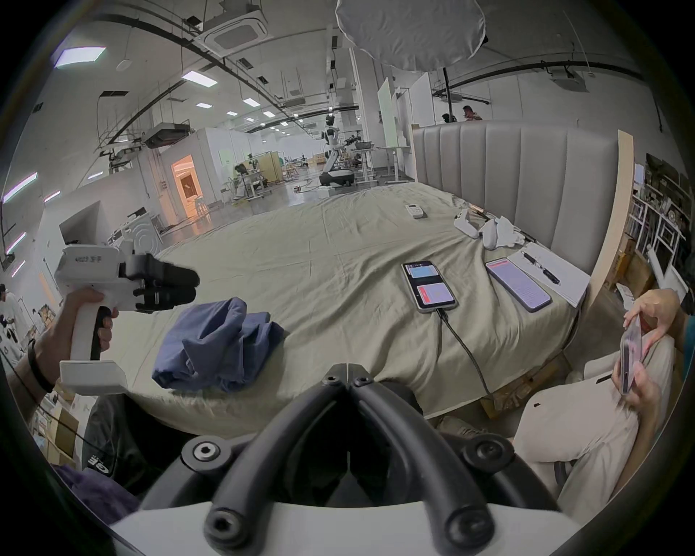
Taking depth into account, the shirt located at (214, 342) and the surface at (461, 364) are 35.5 cm apart.
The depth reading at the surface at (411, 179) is 361.8 cm.
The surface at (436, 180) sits 92.6 cm from the camera.
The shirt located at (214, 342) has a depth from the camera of 24.6 cm.
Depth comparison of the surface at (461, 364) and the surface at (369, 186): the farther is the surface at (369, 186).
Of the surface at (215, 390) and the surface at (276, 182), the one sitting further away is the surface at (276, 182).
